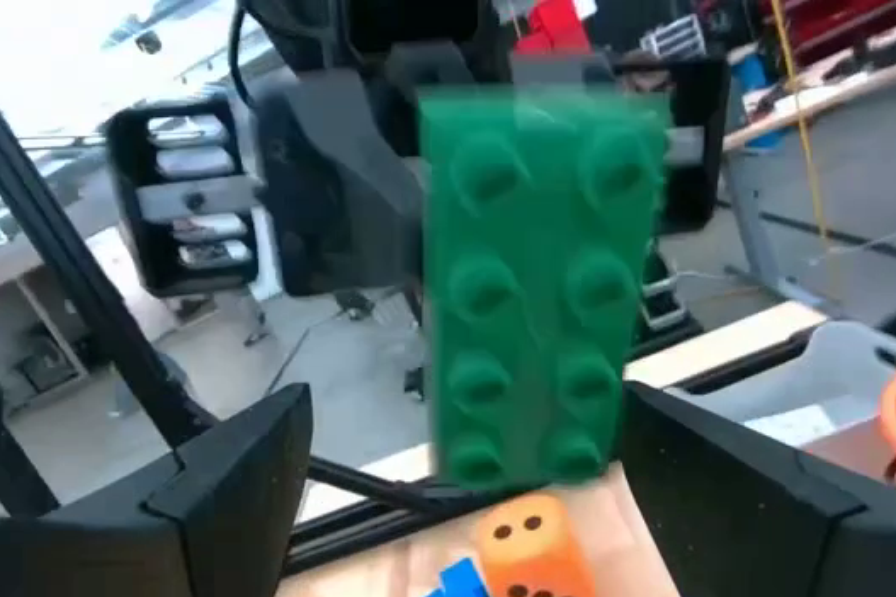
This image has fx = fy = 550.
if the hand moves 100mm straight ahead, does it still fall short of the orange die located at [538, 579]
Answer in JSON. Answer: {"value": true}
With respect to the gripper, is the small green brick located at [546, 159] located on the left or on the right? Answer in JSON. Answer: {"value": "right"}
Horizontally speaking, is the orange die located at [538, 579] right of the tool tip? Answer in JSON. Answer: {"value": true}
